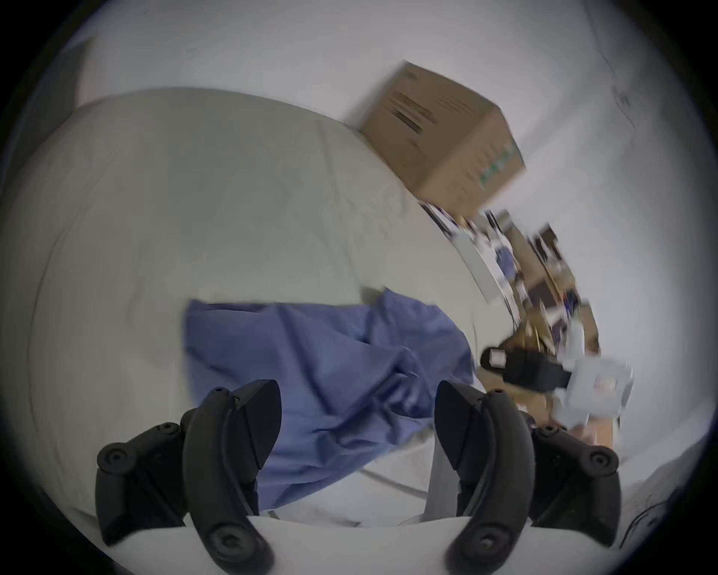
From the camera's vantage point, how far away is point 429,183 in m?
0.724

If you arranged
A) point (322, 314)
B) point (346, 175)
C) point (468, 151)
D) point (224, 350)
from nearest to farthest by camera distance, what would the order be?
point (224, 350)
point (322, 314)
point (346, 175)
point (468, 151)

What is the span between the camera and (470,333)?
1.557 ft

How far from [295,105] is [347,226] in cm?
81.6

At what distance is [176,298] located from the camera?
167mm

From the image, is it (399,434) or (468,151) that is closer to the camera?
(399,434)

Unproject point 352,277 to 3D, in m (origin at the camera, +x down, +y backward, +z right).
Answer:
(-0.017, -0.332, -0.010)

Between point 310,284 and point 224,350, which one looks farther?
point 310,284

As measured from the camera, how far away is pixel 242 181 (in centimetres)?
29.8

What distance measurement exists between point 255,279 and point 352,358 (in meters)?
0.147

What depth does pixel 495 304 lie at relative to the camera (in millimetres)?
710

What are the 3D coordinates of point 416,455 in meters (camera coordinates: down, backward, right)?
(0.224, -0.221, 0.076)

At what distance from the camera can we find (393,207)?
1.883ft

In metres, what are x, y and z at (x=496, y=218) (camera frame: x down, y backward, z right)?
(-0.921, -2.312, 1.796)

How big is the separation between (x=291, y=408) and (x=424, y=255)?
0.469 metres

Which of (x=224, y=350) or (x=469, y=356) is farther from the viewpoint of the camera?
(x=469, y=356)

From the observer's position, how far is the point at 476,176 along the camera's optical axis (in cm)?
74.2

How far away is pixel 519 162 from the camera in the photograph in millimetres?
707

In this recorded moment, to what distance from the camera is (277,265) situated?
0.864 feet

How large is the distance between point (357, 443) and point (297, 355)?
110mm

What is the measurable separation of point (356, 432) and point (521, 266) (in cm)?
172.6

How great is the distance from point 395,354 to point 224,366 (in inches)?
7.29

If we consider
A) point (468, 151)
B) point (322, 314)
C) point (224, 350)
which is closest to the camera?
point (224, 350)
